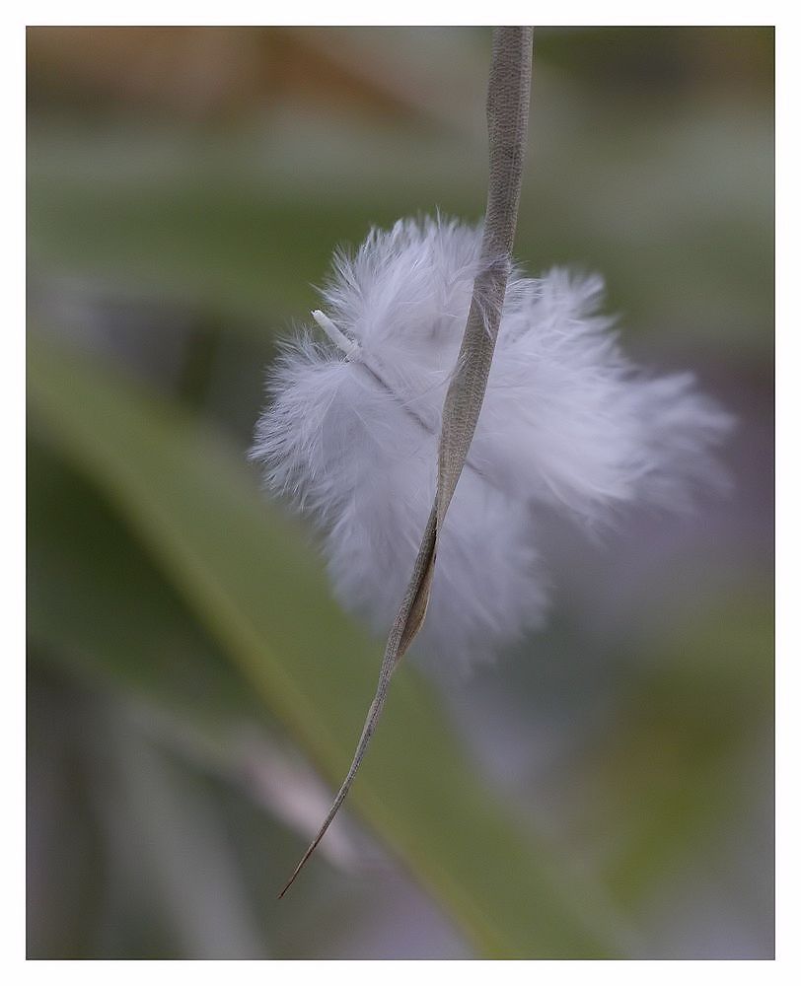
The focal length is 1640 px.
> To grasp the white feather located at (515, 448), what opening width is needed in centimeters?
3.9 cm
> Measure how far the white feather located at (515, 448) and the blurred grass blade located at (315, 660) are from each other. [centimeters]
4.2 cm
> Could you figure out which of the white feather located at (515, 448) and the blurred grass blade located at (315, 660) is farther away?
the blurred grass blade
